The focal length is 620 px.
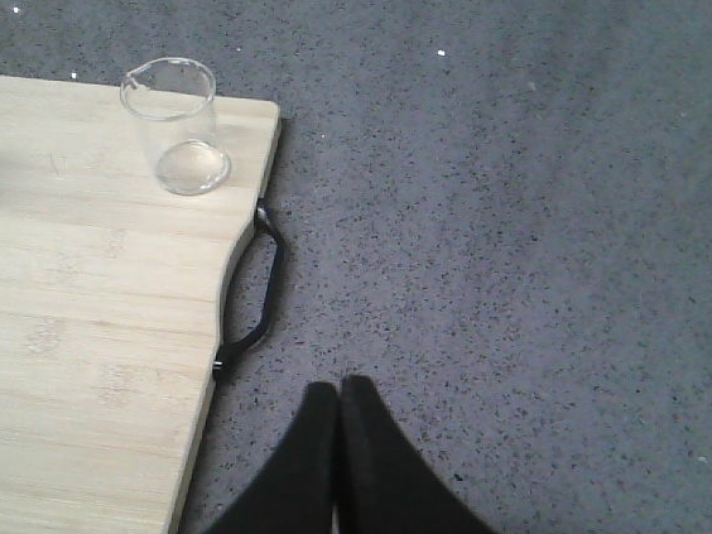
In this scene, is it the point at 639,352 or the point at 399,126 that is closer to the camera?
the point at 639,352

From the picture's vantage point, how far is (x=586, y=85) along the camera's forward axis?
0.449 metres

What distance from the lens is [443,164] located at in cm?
39.9

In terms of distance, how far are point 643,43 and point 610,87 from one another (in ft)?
0.214

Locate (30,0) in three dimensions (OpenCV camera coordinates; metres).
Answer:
(-0.261, -0.214, 0.493)

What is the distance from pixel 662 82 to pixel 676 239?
5.85 inches

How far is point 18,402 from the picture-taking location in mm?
279

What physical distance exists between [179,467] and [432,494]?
21.1cm

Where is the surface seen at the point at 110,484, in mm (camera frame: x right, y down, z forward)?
(-102, 90, 258)

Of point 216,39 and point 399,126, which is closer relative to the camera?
point 399,126

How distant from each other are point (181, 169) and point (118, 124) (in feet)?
0.260

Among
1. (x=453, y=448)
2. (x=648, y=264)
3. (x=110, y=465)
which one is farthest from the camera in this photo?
(x=648, y=264)

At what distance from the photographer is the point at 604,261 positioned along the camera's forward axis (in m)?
0.358

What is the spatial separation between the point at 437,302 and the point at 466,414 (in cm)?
6.4

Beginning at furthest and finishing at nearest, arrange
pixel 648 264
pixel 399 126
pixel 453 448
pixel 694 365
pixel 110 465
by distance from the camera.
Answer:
pixel 399 126 > pixel 648 264 > pixel 694 365 > pixel 453 448 > pixel 110 465

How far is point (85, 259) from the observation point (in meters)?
0.326

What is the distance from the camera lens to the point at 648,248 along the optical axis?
14.33 inches

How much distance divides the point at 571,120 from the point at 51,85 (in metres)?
0.349

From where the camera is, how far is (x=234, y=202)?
35.1 centimetres

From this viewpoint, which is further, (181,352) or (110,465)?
(181,352)

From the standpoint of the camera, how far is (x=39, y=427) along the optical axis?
27.2 centimetres

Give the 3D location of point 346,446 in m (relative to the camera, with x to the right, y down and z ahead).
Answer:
(-0.001, 0.027, 0.092)

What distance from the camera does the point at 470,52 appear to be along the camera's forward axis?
0.469 m
